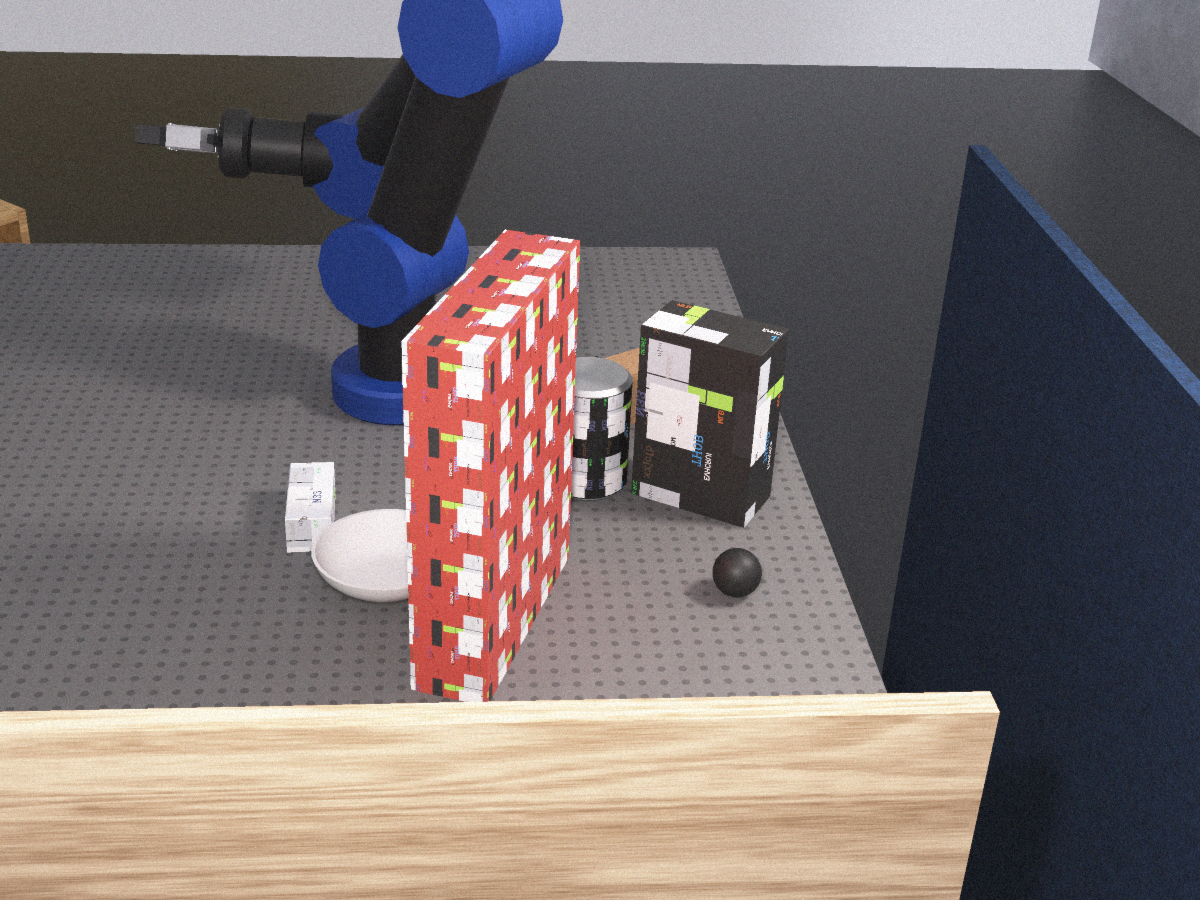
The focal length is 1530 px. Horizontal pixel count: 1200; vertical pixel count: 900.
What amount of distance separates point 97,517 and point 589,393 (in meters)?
0.431

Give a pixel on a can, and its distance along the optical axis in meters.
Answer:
(600, 428), 1.318 meters

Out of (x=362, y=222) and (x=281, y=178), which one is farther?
(x=281, y=178)

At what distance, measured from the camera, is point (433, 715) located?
0.910 meters

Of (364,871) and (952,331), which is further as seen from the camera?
(952,331)

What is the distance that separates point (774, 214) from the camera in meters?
4.475

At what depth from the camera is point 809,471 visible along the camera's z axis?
3.192 m

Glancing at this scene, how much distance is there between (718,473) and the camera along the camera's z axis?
1317mm

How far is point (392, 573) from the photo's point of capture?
4.076ft

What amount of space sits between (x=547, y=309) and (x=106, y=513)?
0.472 meters

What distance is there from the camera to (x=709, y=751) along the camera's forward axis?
3.052 ft

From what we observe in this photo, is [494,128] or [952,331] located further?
[494,128]

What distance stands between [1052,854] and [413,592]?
0.868 meters

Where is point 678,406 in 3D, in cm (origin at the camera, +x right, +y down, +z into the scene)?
(6.7, -3.7, 130.7)

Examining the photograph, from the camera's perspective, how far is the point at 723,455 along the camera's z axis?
1.307m

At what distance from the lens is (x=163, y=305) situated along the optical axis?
167.6cm

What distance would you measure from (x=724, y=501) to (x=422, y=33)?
467 millimetres

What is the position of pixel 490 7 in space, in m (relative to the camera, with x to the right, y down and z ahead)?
(-0.087, -0.353, 1.223)
